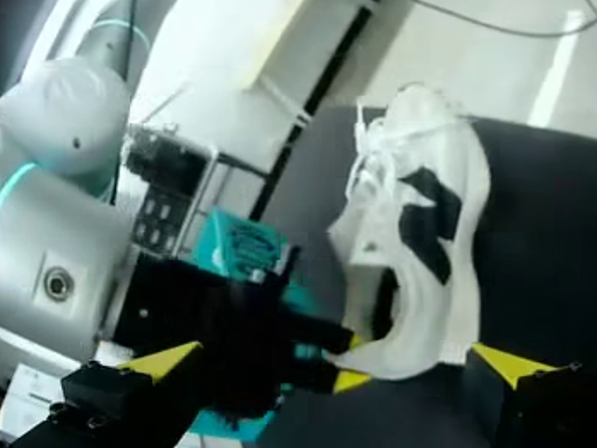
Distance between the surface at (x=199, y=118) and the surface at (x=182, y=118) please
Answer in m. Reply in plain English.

From the surface at (x=199, y=118) to the surface at (x=182, y=118) it is 0.15 m.

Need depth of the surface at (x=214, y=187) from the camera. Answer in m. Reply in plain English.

The surface at (x=214, y=187) sits 3.20 m from the camera.

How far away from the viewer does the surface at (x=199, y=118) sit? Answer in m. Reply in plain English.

The image puts the surface at (x=199, y=118) at a depth of 2.93 m.

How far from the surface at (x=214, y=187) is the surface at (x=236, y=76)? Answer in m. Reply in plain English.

Going straight from the surface at (x=236, y=76) to the surface at (x=214, y=187) covers 1.00 m.

